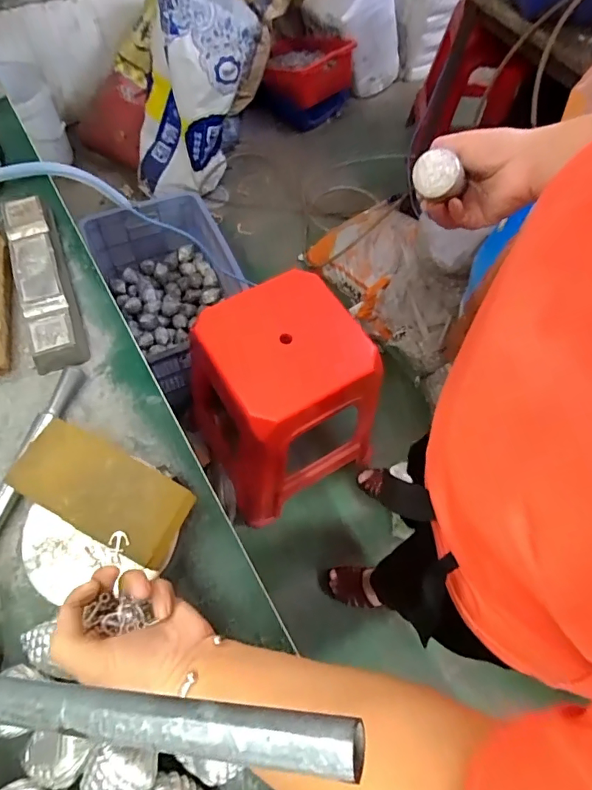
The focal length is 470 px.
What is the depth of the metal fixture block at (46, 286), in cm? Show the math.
Edge pixels: (22, 198), (64, 367)
Actual span ≈ 21.4 cm
Apparent span = √((64 - 22)² + (367 - 198)²) = 174 px
Distance from the camera = focal length · actual span / apparent span = 470 · 21.4 / 174 = 57.8 cm
